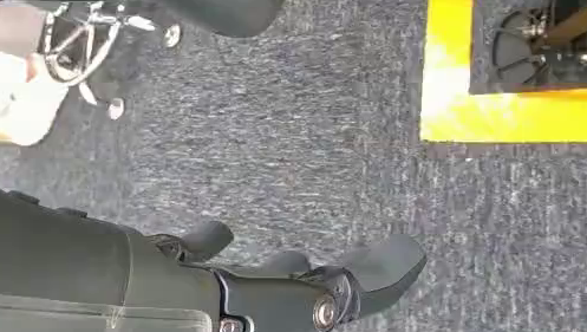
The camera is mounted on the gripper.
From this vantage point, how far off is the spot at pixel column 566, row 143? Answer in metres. approximately 0.560 meters
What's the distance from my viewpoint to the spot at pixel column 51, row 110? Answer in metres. approximately 1.092 meters
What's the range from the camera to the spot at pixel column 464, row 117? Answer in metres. approximately 0.626 meters
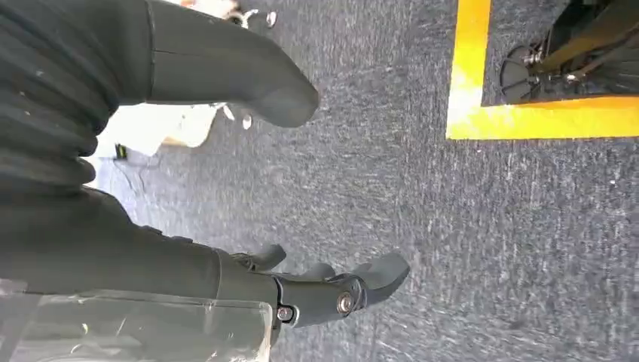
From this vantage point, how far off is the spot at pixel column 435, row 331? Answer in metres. approximately 0.616 meters
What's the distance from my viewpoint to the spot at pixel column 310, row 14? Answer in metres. approximately 0.864 meters
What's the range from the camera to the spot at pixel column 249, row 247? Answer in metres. approximately 0.968 meters
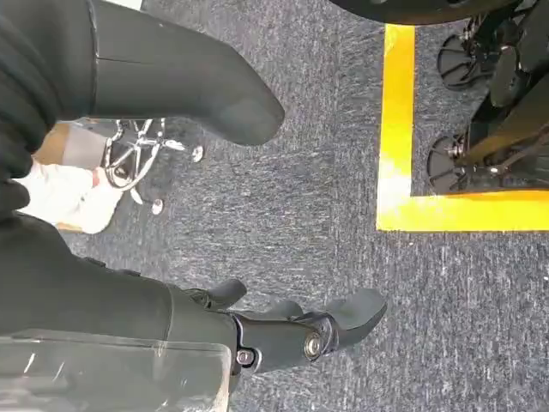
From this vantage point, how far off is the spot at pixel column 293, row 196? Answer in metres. approximately 0.765 meters
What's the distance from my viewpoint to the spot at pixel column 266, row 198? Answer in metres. approximately 0.804 meters
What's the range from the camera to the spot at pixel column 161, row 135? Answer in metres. approximately 0.995 meters
